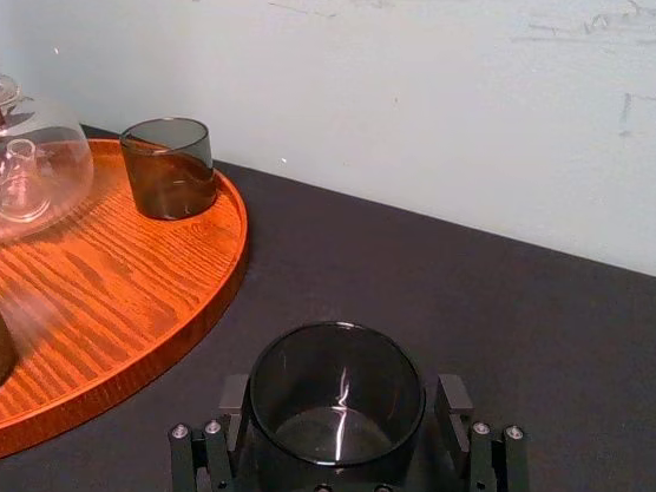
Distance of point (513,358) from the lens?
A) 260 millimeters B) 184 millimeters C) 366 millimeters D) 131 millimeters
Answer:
A)
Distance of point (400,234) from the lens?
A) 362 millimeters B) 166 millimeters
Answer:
A)
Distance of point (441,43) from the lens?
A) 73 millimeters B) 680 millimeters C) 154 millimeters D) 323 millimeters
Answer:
D)
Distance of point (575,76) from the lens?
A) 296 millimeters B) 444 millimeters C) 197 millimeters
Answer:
A)
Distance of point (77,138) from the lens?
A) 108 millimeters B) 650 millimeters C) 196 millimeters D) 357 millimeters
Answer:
D)
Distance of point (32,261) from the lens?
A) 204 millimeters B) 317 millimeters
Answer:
B)
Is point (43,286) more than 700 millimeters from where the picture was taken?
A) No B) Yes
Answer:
A)
